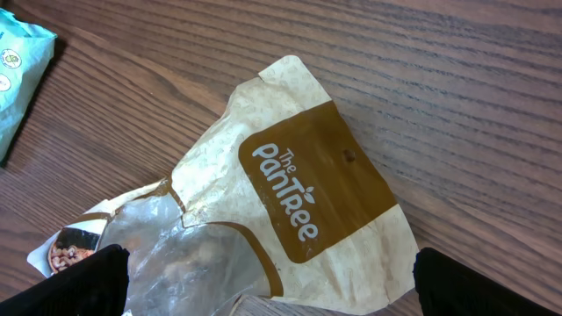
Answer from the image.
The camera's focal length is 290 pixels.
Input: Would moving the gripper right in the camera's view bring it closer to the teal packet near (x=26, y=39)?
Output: no
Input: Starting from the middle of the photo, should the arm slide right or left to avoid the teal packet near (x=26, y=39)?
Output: right
